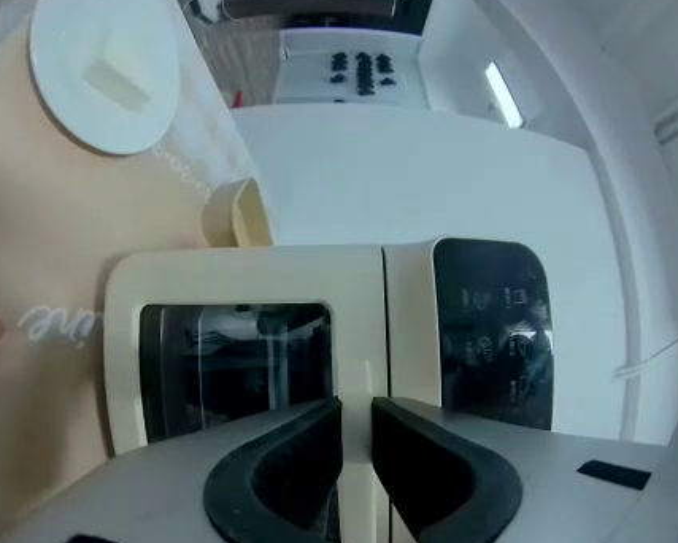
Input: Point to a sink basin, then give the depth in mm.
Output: This image doesn't seem to have a sink basin in it.
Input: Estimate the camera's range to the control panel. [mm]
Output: 99 millimeters
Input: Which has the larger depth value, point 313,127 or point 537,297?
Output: point 313,127
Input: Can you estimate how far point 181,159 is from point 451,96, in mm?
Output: 3704 millimeters
